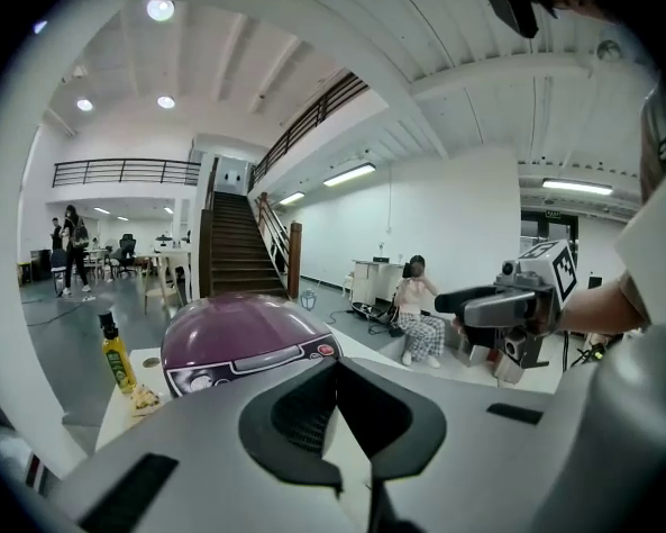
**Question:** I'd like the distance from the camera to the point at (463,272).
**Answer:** ~202.4cm

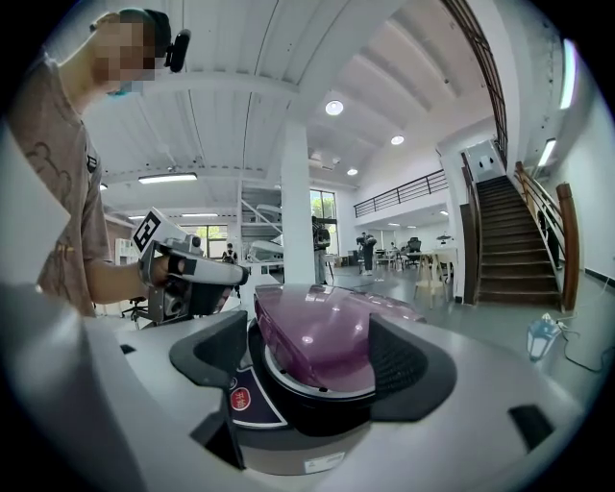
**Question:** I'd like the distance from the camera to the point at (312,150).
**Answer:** ~612.0cm

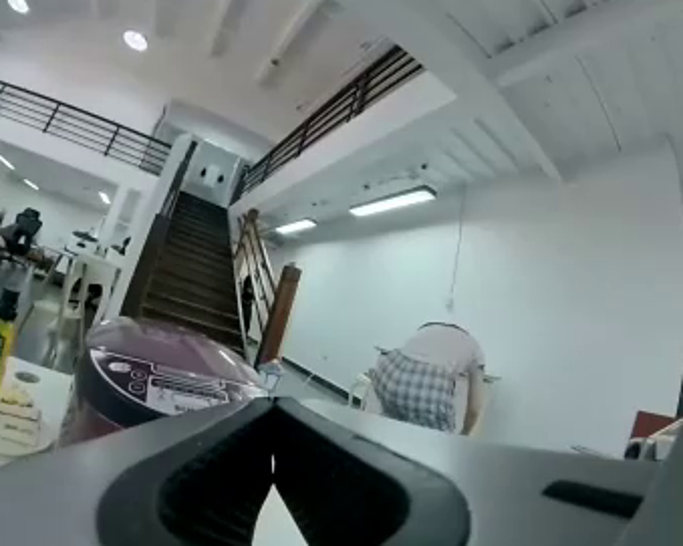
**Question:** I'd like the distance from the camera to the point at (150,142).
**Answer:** ~559.5cm

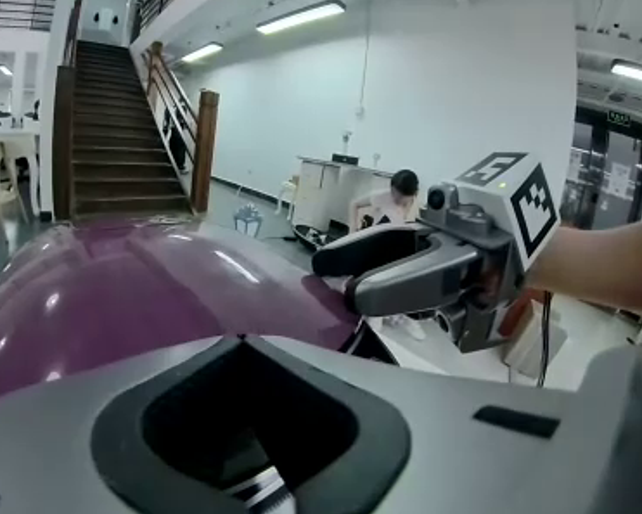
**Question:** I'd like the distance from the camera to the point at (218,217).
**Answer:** ~262.3cm

